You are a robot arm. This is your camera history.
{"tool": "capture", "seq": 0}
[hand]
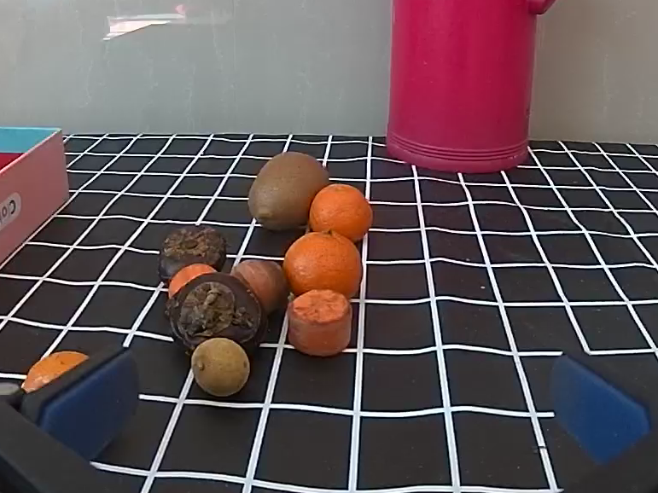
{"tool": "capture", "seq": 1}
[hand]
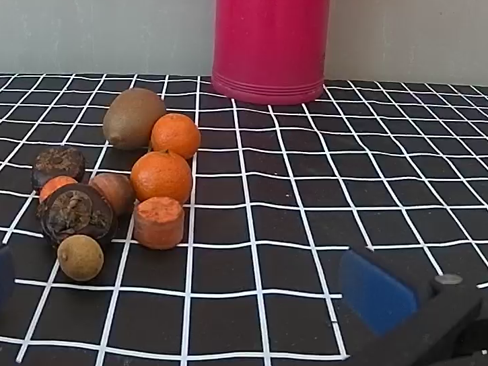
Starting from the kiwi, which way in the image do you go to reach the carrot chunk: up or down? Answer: down
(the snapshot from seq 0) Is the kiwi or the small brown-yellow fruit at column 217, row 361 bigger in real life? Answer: kiwi
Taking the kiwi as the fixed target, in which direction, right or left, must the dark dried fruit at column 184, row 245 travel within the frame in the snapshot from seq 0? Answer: right
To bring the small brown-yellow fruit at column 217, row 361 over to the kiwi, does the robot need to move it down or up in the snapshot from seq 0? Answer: up
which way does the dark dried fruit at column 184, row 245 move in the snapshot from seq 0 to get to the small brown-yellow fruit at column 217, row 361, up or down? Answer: down
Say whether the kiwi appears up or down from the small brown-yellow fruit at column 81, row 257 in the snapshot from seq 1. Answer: up
